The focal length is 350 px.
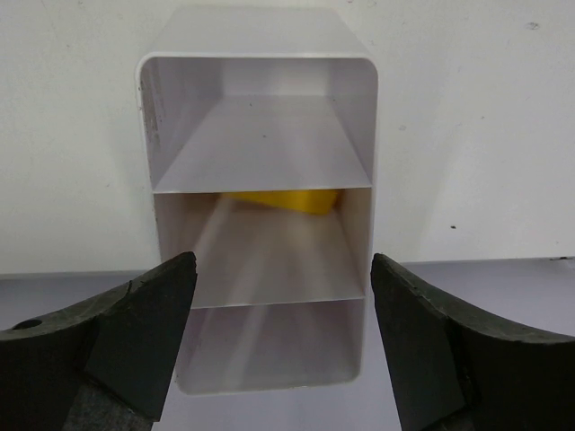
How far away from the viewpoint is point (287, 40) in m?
0.142

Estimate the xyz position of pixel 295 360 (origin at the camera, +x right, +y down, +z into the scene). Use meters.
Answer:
(0.000, 0.080, 0.192)

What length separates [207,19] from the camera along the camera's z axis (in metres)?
0.164

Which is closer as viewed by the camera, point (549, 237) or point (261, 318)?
point (261, 318)

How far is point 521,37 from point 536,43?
1.2 cm

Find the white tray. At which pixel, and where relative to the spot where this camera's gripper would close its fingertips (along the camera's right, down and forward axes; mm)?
(148, 135), offset (-52, -49, -11)

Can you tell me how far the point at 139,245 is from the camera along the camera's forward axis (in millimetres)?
295

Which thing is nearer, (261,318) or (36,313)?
(261,318)

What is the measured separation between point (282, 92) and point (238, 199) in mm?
69

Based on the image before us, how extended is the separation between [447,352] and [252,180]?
3.98 inches

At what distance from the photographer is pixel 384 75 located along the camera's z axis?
0.212 metres

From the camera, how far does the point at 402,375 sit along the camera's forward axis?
0.329 ft

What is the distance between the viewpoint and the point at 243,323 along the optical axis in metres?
0.207

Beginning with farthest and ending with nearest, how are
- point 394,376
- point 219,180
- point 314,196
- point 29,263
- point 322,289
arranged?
point 29,263 > point 314,196 > point 322,289 > point 219,180 > point 394,376

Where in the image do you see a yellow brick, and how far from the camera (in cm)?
(286, 199), 20.7 cm

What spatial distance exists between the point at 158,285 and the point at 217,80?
0.136m

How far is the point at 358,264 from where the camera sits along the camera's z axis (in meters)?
0.174

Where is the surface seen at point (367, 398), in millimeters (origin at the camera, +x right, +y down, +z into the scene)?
(59, 151, 286)

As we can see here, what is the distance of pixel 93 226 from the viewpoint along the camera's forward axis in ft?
0.905
